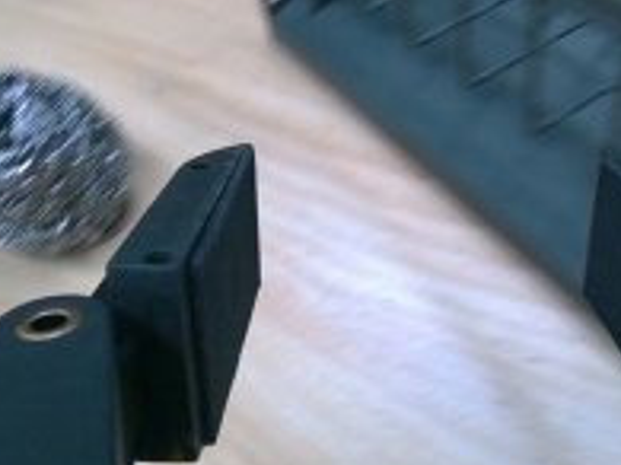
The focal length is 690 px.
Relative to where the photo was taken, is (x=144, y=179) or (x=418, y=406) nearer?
(x=418, y=406)

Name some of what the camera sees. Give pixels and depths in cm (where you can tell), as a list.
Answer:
- empty dark wire basket (587,1)
- shiny steel-wool scrubber (36,157): 21.6 cm

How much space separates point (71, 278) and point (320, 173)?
9.1 cm

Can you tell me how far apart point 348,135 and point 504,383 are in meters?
0.11

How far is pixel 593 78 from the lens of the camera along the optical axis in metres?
0.22

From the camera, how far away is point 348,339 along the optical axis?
20.5 cm

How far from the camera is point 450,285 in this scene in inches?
8.23

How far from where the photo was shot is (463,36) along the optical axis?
0.23 metres

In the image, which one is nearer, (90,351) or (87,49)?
(90,351)

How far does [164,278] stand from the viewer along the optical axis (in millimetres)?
75

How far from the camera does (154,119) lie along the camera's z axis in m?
0.29

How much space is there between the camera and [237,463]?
18.9 centimetres

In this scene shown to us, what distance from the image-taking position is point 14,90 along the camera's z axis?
22.2cm

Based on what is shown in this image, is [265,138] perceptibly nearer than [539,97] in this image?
No

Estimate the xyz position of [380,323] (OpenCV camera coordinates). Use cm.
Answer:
(2.1, 2.6, 20.6)

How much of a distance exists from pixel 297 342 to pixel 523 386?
0.07m

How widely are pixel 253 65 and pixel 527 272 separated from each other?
0.507ft

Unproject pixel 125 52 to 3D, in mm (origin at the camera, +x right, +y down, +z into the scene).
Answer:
(-85, -84, 322)
